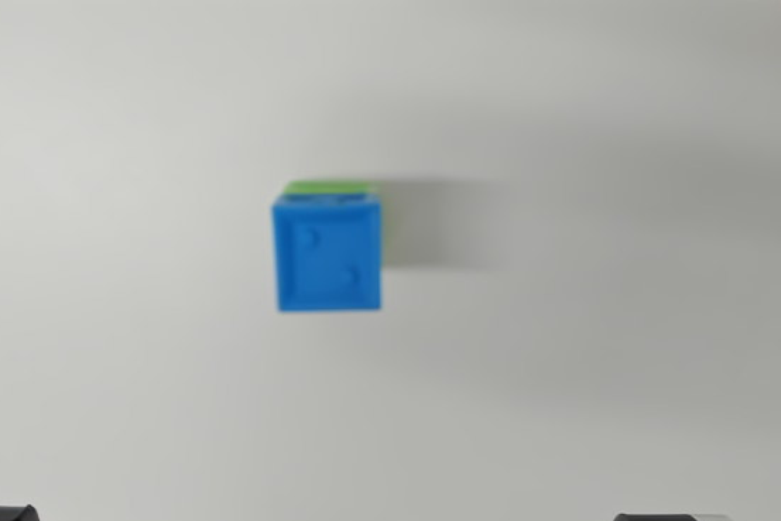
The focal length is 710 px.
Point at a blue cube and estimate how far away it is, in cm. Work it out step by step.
Pixel: (326, 233)
Edges: (276, 251), (380, 251)
Apparent span = 380 - 276 = 104 px
Physical span ≈ 5.2 cm
Distance = focal length × physical span / apparent span = 710 × 5.2 / 104 = 35.5 cm
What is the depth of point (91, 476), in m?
0.503
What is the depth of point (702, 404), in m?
0.488
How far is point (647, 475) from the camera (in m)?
0.503
